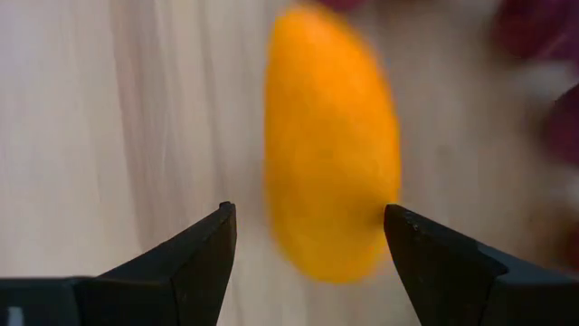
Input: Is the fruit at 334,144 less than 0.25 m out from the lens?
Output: Yep
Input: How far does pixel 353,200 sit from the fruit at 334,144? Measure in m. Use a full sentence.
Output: A string stretched from the fruit at 334,144 to pixel 353,200 would measure 0.022 m.
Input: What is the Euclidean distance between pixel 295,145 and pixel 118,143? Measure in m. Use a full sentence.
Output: Pixel 295,145 and pixel 118,143 sit about 0.109 m from each other.
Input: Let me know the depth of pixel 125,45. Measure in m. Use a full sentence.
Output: The z-distance from the camera to pixel 125,45 is 0.156 m.
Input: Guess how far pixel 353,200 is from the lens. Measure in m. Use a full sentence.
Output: Along the camera's viewing axis, pixel 353,200 is 0.107 m out.
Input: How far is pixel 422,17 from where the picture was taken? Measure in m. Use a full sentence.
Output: The z-distance from the camera to pixel 422,17 is 0.149 m.
